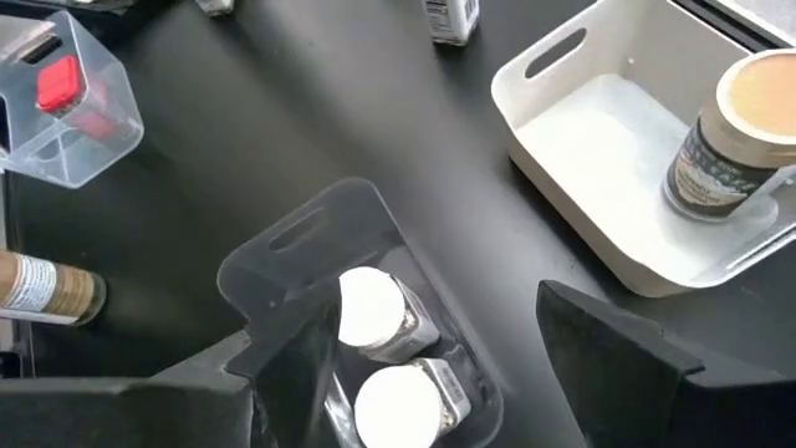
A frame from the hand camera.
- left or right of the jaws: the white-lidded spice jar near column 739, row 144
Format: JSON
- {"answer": "right"}
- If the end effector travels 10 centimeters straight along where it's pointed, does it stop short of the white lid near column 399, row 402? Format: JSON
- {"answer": false}
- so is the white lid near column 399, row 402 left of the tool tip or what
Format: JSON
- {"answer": true}
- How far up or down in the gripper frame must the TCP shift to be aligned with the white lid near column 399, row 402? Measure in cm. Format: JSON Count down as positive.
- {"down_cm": 10}
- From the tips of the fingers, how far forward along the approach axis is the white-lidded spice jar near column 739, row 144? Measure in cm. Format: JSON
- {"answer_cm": 12}
